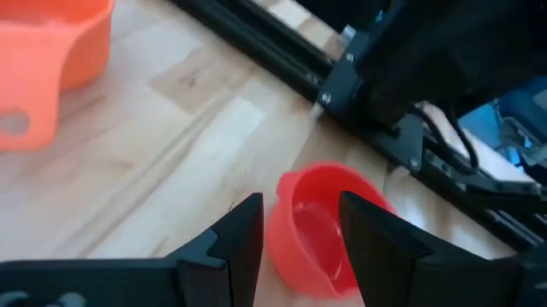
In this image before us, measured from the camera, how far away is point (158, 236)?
0.507 ft

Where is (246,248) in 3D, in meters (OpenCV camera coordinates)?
(-0.007, 0.025, 0.072)

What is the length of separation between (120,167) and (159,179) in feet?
0.079

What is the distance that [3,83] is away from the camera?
13.3cm

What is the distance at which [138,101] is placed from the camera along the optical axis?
20.2cm

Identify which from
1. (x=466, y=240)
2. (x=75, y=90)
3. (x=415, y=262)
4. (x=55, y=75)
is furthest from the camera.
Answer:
(x=466, y=240)

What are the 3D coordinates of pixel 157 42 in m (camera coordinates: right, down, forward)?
(-0.103, -0.099, 0.247)

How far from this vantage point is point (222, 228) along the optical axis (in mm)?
74

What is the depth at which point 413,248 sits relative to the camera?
0.062 meters

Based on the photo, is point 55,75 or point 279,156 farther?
point 279,156

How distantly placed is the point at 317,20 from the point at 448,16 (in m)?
0.299

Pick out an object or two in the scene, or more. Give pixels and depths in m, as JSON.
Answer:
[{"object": "red cup", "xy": [320, 232], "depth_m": 0.199}]

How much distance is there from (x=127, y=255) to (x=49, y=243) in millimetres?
35

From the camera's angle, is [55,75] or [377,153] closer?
[55,75]

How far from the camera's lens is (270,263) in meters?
0.172

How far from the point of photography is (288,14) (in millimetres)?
392

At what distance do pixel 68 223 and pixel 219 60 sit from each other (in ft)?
0.616

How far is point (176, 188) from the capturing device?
0.175 meters
